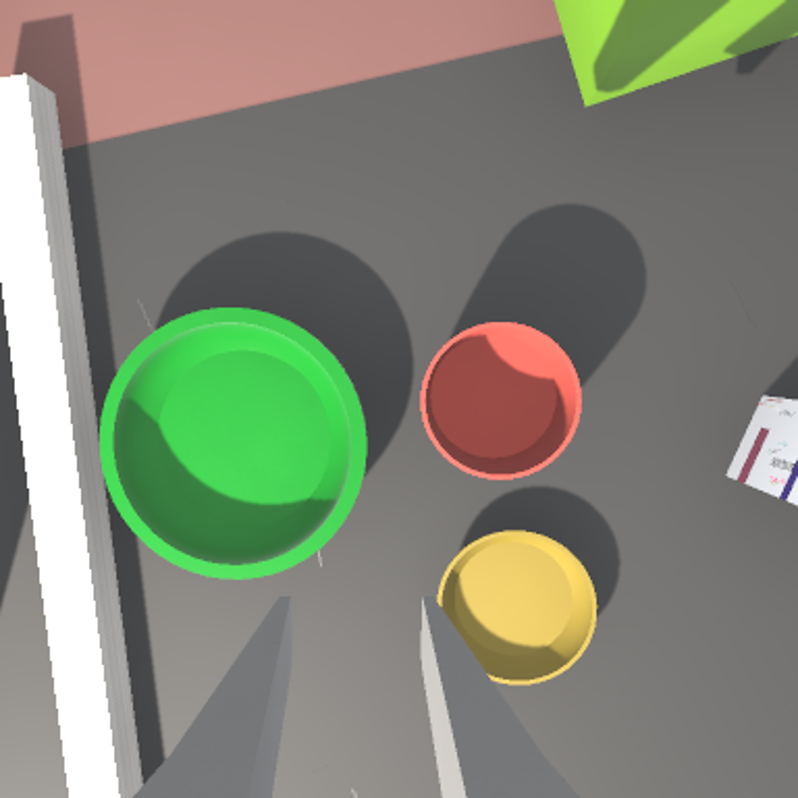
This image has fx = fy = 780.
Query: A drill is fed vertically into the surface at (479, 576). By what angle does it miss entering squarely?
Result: Approx. 0°.
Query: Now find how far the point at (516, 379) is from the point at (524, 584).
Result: Approx. 2.7 inches.
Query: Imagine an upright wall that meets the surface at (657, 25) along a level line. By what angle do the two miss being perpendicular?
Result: Approx. 90°.
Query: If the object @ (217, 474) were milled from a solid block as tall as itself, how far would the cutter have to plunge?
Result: Approx. 0.7 inches.
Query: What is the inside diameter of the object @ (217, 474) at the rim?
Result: Approx. 3.0 inches.
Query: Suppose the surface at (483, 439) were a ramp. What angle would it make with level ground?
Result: Approx. 0°.
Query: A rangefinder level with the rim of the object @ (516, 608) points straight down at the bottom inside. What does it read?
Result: Approx. 0.4 inches.
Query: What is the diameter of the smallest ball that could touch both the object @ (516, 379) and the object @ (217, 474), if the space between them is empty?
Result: Approx. 0.7 inches.
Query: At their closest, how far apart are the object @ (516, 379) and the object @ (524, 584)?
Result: Approx. 0.8 inches.
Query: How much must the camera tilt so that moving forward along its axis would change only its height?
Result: Approx. 4°.
